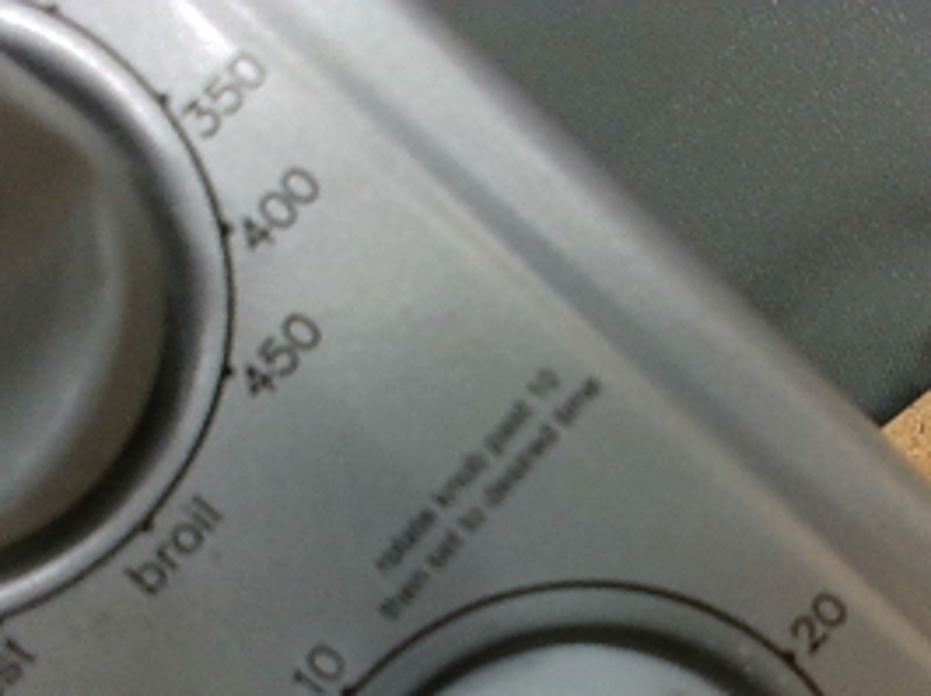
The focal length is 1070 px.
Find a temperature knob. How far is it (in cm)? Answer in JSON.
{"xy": [19, 316], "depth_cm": 6.3}
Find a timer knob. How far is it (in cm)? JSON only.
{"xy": [600, 694], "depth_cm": 7.1}
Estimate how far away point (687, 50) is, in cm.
33.3
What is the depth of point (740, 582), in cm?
7.5
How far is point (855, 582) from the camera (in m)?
0.076
